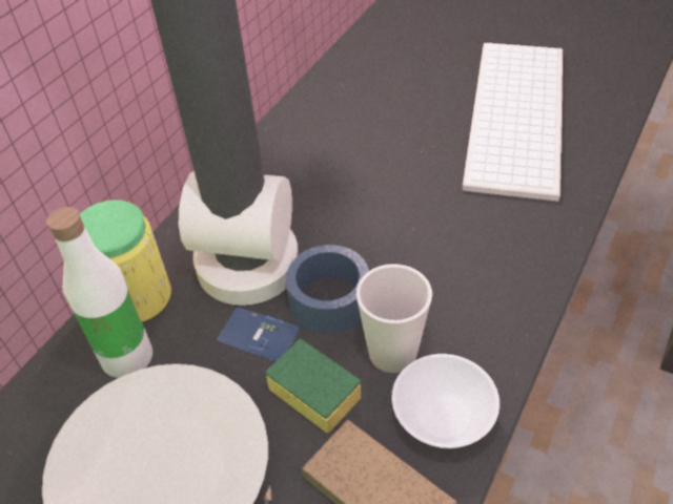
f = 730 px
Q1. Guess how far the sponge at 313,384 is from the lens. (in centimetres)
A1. About 77.7 centimeters.

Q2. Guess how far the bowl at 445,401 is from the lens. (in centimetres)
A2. About 79.3 centimeters.

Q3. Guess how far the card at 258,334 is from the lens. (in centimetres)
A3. About 86.8 centimeters.

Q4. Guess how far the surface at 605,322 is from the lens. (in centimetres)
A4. About 184.0 centimeters.

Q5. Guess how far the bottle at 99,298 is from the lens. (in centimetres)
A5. About 73.5 centimeters.

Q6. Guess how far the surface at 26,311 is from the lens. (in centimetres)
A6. About 118.2 centimeters.

